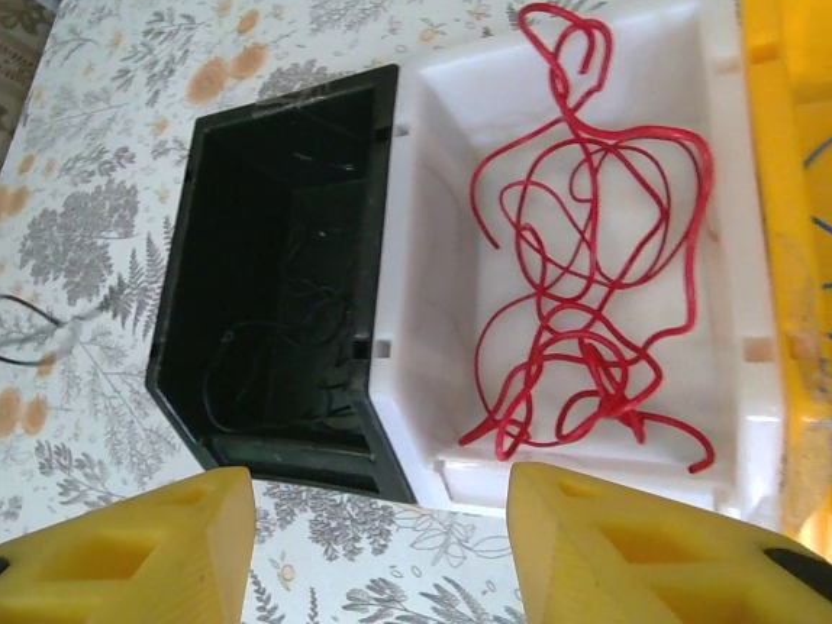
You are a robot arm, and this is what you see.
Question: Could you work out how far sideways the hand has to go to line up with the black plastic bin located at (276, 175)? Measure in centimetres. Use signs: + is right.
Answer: -5.6

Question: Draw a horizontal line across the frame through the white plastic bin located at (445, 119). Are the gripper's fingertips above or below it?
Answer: below

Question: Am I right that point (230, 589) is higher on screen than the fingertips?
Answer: no

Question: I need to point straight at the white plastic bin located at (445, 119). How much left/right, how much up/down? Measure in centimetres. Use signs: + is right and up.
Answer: (+3.2, +2.9)

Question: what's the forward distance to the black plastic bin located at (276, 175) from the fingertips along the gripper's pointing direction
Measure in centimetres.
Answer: 25.4

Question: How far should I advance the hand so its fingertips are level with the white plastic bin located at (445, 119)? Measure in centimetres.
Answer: 18.5

